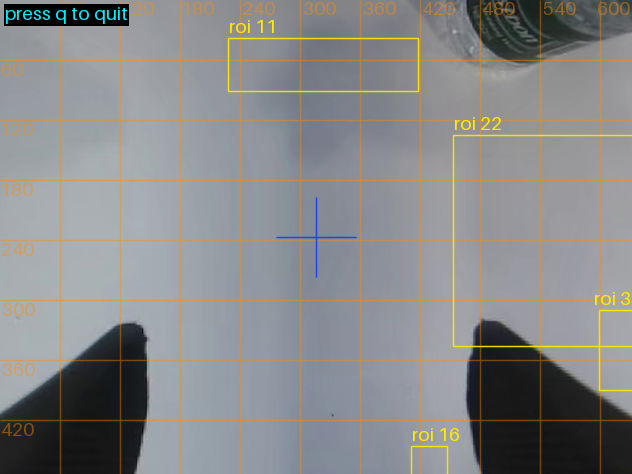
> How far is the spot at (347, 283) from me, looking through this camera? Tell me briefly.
That's 11.8 in.
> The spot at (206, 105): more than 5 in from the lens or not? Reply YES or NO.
YES
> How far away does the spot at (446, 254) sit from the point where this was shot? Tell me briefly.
The spot at (446, 254) sits about 12.3 in away.
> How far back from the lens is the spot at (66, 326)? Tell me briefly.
Its depth is about 10.7 in.
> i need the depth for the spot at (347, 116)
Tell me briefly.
11.5 in.
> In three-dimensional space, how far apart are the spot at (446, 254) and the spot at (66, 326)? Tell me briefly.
7.4 in
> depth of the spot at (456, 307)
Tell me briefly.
I'd estimate 12.4 in.
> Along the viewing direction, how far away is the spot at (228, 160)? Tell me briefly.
11.1 in, roughly.
